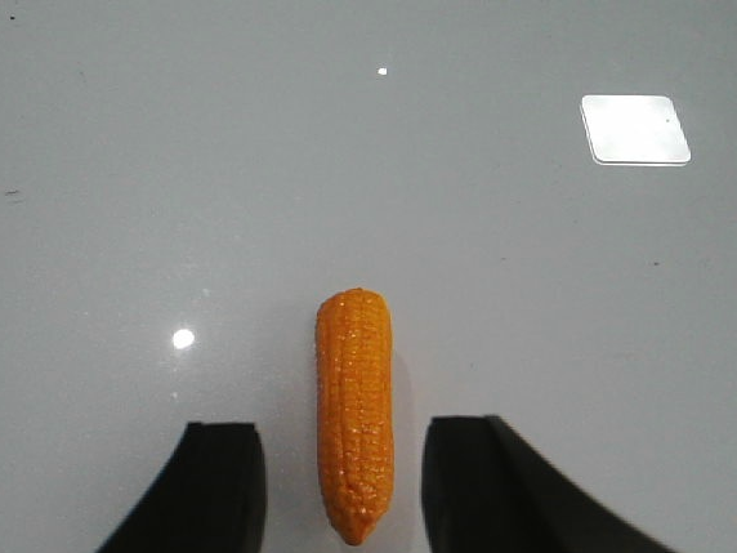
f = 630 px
the corn how wide
(in millimeters) Roughly is fine. approx. 37mm
The corn length, in millimeters? Roughly is fine. approx. 133mm
